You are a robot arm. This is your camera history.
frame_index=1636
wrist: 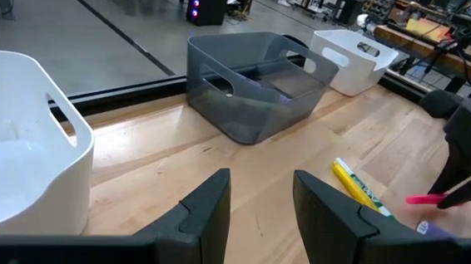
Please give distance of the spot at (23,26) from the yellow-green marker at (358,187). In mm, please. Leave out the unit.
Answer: 3087
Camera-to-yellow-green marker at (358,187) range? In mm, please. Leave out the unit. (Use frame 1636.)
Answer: 301
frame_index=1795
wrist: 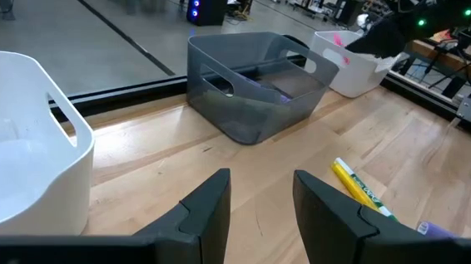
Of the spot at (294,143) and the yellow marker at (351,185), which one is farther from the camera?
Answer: spot at (294,143)
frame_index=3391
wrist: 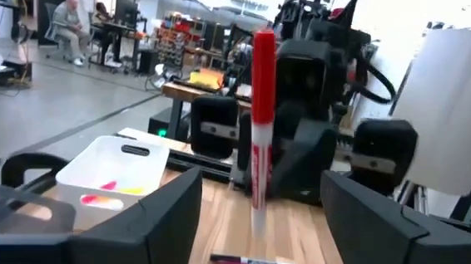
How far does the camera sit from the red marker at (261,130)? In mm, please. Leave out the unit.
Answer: 140
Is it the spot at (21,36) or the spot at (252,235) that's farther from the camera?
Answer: spot at (21,36)
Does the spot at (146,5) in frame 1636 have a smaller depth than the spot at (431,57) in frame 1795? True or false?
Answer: False
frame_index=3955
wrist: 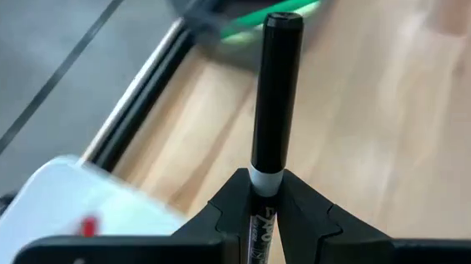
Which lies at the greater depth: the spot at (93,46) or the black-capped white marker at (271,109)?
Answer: spot at (93,46)
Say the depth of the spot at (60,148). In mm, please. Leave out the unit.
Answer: 1360
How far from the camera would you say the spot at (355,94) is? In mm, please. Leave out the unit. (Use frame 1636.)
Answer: 532
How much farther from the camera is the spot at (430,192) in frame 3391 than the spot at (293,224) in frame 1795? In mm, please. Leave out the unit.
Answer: 353
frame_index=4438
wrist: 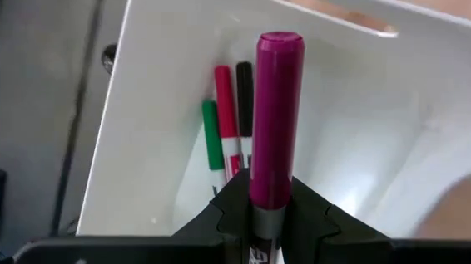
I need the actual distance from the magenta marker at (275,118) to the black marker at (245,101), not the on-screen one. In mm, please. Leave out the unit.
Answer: 109
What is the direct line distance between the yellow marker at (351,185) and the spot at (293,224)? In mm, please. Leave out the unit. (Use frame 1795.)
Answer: 99
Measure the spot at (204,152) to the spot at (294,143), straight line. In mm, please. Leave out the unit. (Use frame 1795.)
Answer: 129
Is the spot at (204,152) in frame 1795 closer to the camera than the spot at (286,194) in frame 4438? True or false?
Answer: False
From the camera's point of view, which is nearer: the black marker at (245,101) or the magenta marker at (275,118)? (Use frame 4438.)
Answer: magenta marker
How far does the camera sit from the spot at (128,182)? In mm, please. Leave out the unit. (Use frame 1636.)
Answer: 244
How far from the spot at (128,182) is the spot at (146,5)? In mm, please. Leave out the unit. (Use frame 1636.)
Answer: 4072
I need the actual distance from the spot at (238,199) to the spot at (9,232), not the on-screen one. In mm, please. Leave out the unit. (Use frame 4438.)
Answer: 3015
